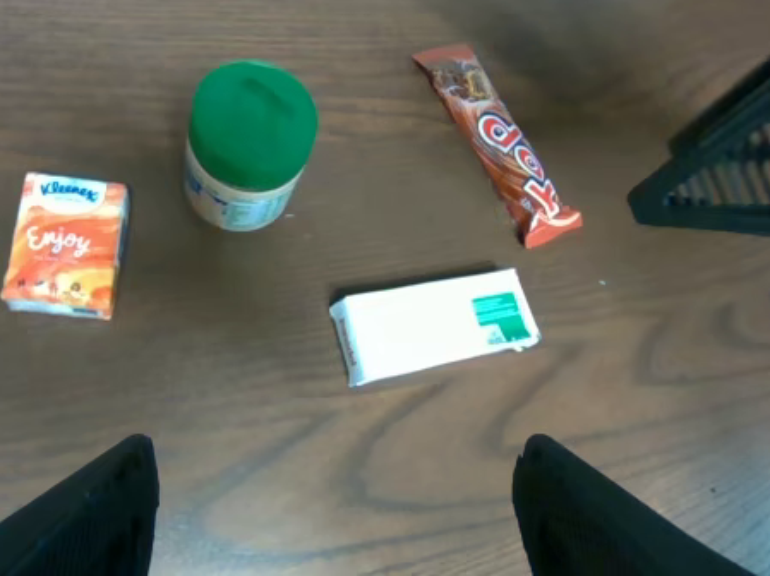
Q: The green-lidded jar width (m)? A rough figure will do.
A: 0.06 m
Q: How long is the green-lidded jar, measured along its longest visible side (m)? A rough figure will do.
A: 0.10 m
